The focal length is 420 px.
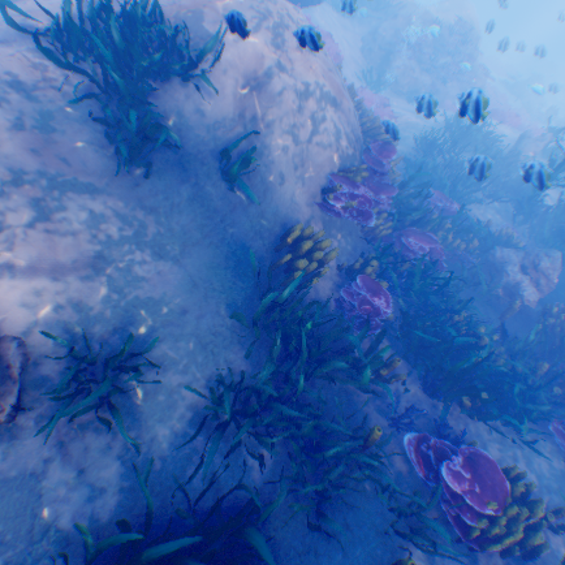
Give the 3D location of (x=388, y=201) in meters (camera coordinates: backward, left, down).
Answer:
(-9.86, -2.54, -1.93)

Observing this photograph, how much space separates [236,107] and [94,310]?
462 cm

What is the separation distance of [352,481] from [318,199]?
5.37m

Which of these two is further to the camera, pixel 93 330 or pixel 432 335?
pixel 432 335

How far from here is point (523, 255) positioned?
445 inches

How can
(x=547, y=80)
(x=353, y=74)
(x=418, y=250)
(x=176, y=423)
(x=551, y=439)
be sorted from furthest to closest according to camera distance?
(x=547, y=80) > (x=353, y=74) > (x=418, y=250) > (x=551, y=439) > (x=176, y=423)

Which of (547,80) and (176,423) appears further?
(547,80)

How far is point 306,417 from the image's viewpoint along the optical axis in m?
6.54

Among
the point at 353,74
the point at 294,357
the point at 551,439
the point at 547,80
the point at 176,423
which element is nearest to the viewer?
the point at 176,423

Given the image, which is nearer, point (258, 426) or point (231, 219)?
point (258, 426)

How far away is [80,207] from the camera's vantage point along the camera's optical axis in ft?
20.1

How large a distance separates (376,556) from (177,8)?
9877 millimetres

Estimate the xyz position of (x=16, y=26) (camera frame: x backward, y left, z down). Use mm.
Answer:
(-7010, 4308, -4152)

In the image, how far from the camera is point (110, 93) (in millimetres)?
7133

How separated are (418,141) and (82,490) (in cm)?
1611

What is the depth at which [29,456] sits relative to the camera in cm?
488

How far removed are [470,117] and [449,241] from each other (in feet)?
15.2

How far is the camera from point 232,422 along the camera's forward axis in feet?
19.8

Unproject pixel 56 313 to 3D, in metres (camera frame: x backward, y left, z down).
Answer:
(-5.49, 2.92, 0.40)

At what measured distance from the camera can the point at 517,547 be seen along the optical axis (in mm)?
5821

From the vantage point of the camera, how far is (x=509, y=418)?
741 centimetres

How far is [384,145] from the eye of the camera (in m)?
9.98

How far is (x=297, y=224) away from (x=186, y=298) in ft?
8.09
